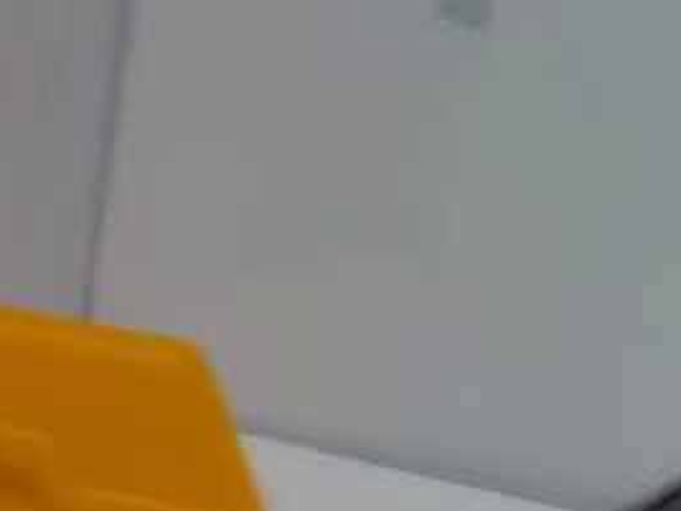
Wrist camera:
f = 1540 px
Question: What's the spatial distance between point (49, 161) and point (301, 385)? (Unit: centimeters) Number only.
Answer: 19.0

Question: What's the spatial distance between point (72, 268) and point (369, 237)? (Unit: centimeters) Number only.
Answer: 17.5

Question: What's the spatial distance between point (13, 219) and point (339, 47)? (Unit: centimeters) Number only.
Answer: 20.0

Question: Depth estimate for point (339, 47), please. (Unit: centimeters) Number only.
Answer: 87.2

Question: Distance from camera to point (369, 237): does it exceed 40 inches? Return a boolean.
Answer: false

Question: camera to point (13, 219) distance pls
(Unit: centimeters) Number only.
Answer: 83.9

